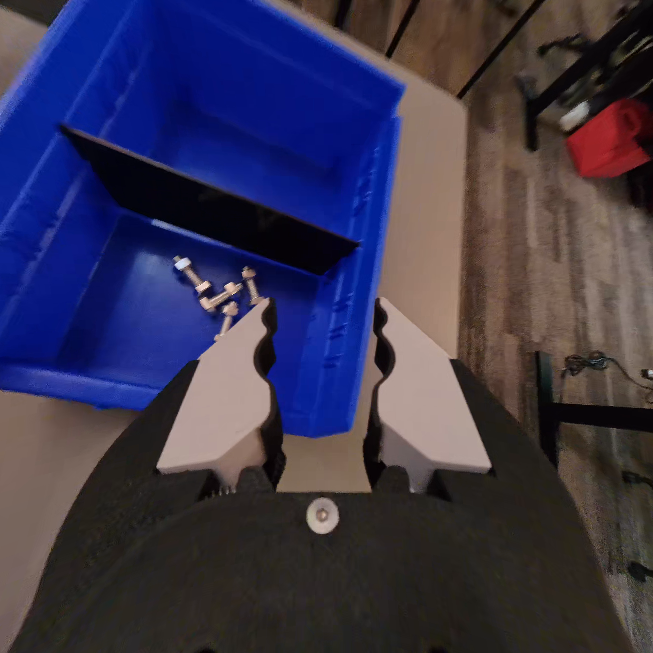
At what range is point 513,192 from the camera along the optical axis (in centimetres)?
153.0

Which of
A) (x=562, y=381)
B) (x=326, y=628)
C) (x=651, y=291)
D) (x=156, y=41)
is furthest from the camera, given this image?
(x=651, y=291)

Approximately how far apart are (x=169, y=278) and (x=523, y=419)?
1.52 meters

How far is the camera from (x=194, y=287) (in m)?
0.24

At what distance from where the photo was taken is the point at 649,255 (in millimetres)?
1909

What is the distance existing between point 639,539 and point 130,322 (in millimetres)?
2317

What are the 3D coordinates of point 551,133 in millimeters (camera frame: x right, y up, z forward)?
(1458, 1255, 1779)

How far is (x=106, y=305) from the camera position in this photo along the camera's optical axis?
21.6 cm

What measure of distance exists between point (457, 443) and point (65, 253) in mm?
253

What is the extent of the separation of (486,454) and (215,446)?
0.209 ft

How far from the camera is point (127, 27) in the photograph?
0.19 m

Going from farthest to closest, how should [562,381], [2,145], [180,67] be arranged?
1. [562,381]
2. [180,67]
3. [2,145]

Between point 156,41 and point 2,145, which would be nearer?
point 2,145

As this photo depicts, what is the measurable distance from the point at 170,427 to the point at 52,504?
0.21m

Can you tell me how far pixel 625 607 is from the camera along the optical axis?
1250mm

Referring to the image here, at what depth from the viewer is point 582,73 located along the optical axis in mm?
1501

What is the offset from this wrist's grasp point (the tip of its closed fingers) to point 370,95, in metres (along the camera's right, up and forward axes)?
(0.038, 0.187, 0.087)

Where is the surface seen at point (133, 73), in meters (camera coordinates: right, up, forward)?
(-0.144, 0.189, 0.205)

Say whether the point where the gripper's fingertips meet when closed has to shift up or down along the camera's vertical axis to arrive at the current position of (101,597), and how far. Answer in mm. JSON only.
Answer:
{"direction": "down", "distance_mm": 55}

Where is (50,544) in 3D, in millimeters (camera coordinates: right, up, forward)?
(-184, -145, 183)

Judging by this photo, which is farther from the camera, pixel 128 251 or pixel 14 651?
pixel 128 251

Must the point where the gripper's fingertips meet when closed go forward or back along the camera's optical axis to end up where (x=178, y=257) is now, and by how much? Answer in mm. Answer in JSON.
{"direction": "forward", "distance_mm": 75}

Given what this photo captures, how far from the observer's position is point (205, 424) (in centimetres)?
7.0

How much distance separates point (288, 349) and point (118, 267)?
0.509ft

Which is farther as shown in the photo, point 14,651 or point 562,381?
point 562,381

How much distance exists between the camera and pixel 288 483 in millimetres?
237

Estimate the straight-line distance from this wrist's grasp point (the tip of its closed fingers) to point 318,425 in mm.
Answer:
94
